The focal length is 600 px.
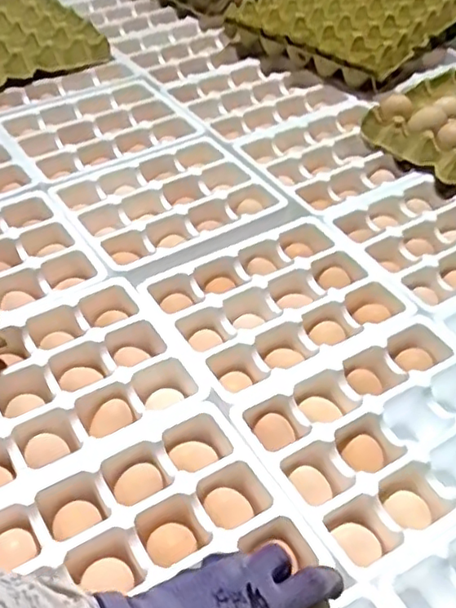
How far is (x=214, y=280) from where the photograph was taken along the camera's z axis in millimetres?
694

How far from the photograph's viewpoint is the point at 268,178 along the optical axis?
807 millimetres

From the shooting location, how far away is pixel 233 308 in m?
0.65

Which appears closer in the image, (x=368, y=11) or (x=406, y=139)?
(x=406, y=139)

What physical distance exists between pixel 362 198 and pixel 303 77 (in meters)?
0.34

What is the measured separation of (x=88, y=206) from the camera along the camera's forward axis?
74.9 centimetres

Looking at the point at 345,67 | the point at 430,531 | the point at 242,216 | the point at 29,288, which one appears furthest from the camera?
the point at 345,67

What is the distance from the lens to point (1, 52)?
92.7cm

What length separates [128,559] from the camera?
1.512 feet

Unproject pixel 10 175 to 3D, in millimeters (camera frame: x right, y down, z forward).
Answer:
(-278, -162, 775)

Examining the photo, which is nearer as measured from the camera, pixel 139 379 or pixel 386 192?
pixel 139 379

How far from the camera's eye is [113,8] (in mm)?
1162

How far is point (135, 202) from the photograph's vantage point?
0.76 m

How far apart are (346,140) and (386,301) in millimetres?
307

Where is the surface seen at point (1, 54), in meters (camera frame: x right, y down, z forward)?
(-0.339, -0.369, 0.927)

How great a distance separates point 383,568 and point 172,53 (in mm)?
895

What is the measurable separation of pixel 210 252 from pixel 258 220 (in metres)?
0.08

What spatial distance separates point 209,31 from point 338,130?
1.194 ft

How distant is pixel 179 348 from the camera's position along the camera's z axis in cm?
59.0

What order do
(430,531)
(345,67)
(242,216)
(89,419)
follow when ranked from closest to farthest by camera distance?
(430,531) < (89,419) < (242,216) < (345,67)

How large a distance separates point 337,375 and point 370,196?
0.948ft

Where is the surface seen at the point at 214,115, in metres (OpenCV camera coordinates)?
(-0.021, -0.271, 0.908)

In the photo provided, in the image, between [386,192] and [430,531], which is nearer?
[430,531]
